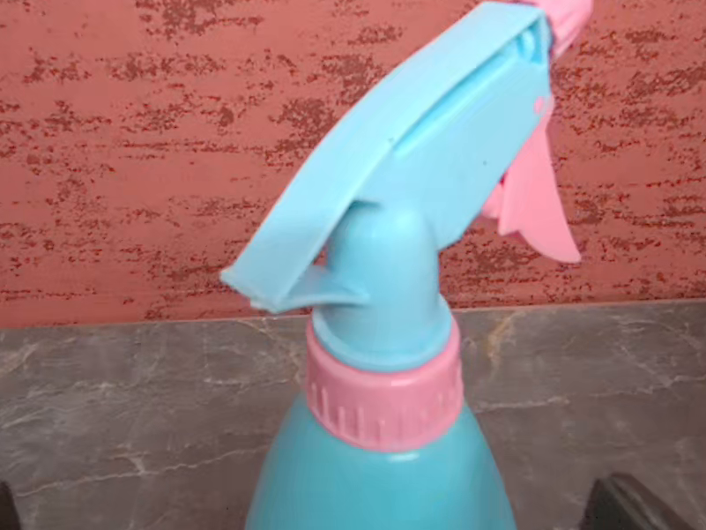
Query: How far back from the lens is point x=530, y=485?
Result: ~27.5 cm
Query: How far back from the lens is point x=487, y=167?
Result: ~11.3 cm
Query: How far back from the lens is point x=613, y=289?
Result: ~39.6 cm
Query: How far back from the lens is point x=241, y=69?
Result: ~29.9 cm
Query: How far back from the lens is point x=55, y=526?
Result: ~25.5 cm
